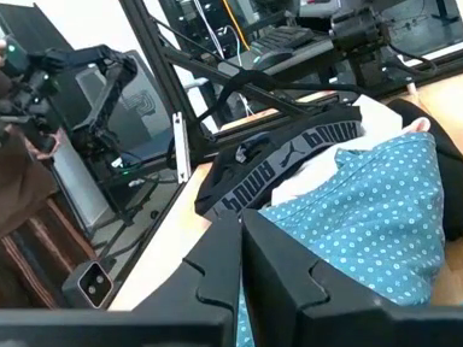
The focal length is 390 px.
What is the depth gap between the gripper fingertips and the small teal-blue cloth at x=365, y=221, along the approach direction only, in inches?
Looking down the gripper's axis, the fingertips are behind the small teal-blue cloth at x=365, y=221 by 5.8 in.
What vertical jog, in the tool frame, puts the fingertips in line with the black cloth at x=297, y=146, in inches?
In the gripper's frame, the vertical correction needed to align with the black cloth at x=297, y=146 is 3.7 in down.
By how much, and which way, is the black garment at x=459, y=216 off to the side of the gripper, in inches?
The horizontal offset in the image from the tool tip to the black garment at x=459, y=216 is 7.9 in to the right.
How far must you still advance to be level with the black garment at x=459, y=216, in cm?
Ignoring sideways offset, the black garment at x=459, y=216 is ahead of the fingertips along the tool axis by 19.3 cm.
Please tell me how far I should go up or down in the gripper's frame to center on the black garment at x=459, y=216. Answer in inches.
The up/down move of the end effector in its own frame that lines it up with the black garment at x=459, y=216 is 4.2 in down.
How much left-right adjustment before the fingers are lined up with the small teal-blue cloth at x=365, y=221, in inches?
Measured left/right from the fingertips, the small teal-blue cloth at x=365, y=221 sits 4.0 in to the right.
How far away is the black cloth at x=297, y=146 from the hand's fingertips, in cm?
From the end effector fingertips to the black cloth at x=297, y=146 it is 35.5 cm.
